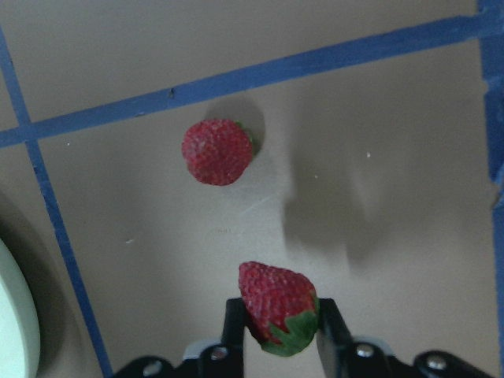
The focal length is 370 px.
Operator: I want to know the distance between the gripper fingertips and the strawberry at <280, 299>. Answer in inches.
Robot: 1.0 inches
